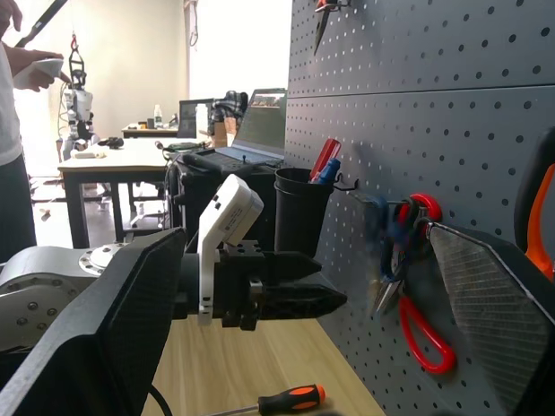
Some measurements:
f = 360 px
range to the point at 456,221: 30.5 cm
depth order the point at 464,216 vs the screwdriver at 288,401 - farther: The screwdriver at 288,401
farther object (the point at 481,151 | the point at 309,233): The point at 309,233
the screwdriver at 288,401 / the point at 481,151 distance: 34.7 cm
the point at 252,204 depth (from camera): 25.2 cm
